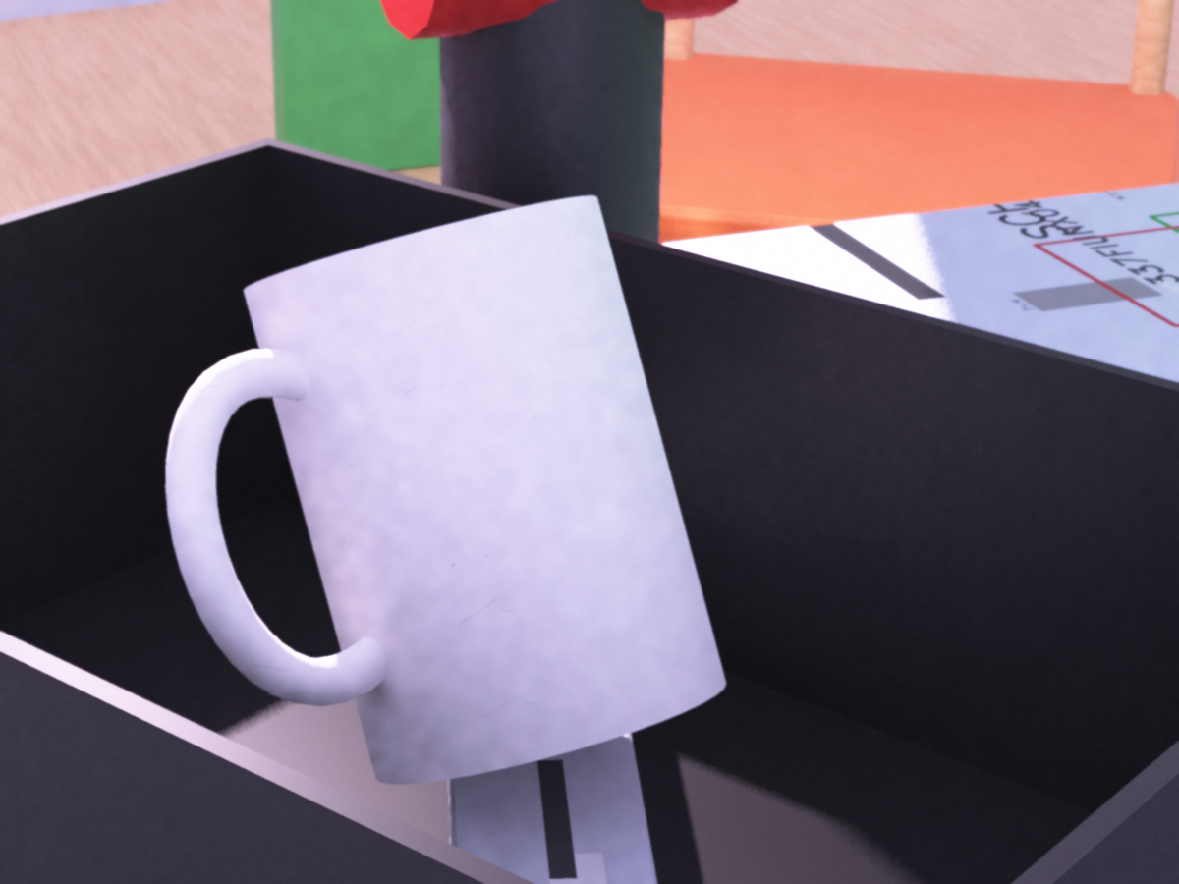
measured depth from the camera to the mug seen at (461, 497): 49.9 cm
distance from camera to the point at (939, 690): 63.6 cm
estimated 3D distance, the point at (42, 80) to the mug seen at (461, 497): 330.2 cm
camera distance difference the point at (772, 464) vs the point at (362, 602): 13.5 cm
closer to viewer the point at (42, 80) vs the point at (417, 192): the point at (417, 192)
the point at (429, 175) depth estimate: 324.9 cm
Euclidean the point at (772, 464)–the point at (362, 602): 16.8 cm
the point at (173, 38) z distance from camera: 389.6 cm
